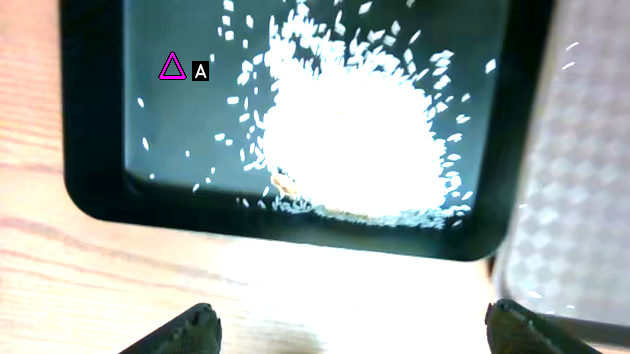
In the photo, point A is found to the left of the gripper.
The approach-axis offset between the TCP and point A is 17.8 centimeters.
